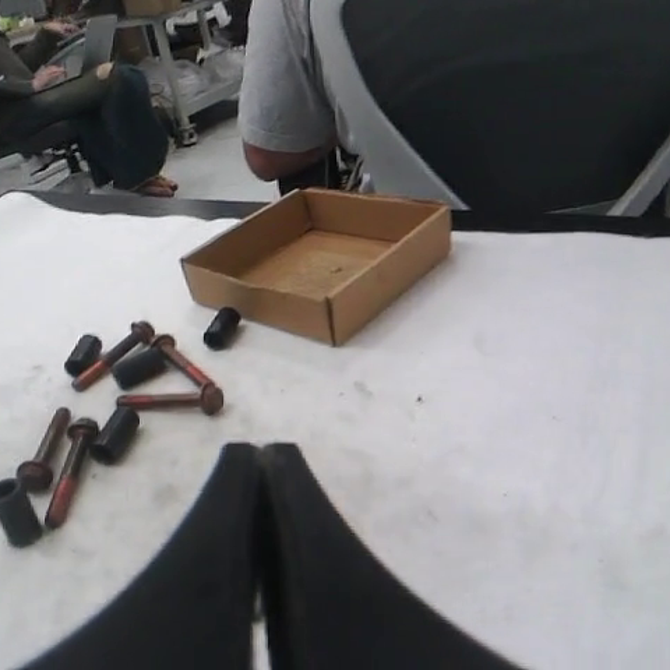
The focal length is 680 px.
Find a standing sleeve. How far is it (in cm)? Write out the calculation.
Pixel: (14, 511)
Edge pixels: (1, 480), (28, 544)
Apparent span = √((28 - 1)² + (544 - 480)²) = 69 px
True span ≈ 3.6 cm
Depth = focal length · true span / apparent span = 680 · 3.6 / 69 = 35.5 cm
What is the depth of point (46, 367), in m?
0.503
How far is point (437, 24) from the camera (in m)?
0.581
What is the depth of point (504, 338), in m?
0.432
